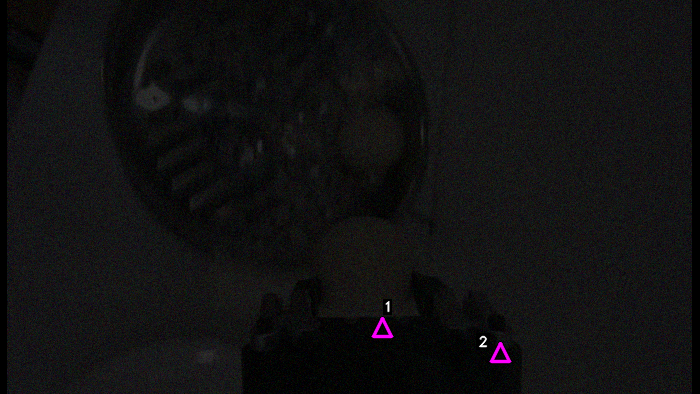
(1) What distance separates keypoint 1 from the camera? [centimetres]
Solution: 15.7 centimetres
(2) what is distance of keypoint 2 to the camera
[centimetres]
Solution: 14.6 centimetres
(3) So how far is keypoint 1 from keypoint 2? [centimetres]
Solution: 5.0 centimetres
